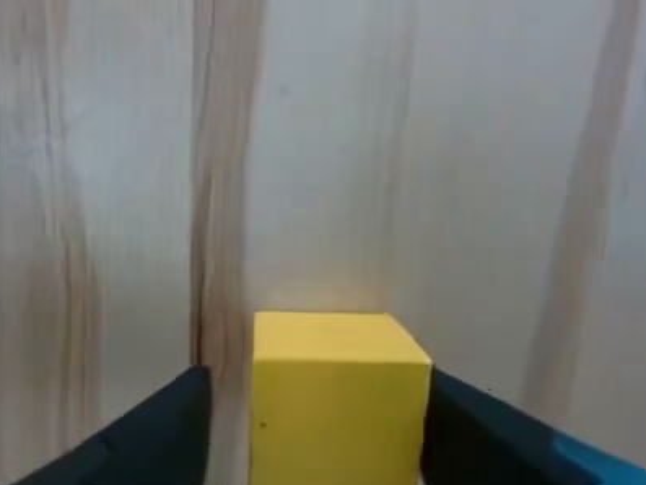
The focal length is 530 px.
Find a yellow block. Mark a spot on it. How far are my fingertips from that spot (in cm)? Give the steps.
Where the fingertips would meet: at (308, 390), depth ≈ 11.0 cm
Yellow block: at (342, 367), depth ≈ 9.1 cm
Ahead = object depth − fingertip depth = 9.1 − 11.0 = -1.9 cm
Right of the fingertips ≈ 0.4 cm
Down from the fingertips ≈ -0.7 cm
Total distance = √(ahead² + right² + down²) = √((-1.9)² + 0.4² + (-0.7)²) = 2.1 cm
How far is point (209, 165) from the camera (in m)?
0.112
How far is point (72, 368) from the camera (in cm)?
12.1
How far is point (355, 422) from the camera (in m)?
0.094
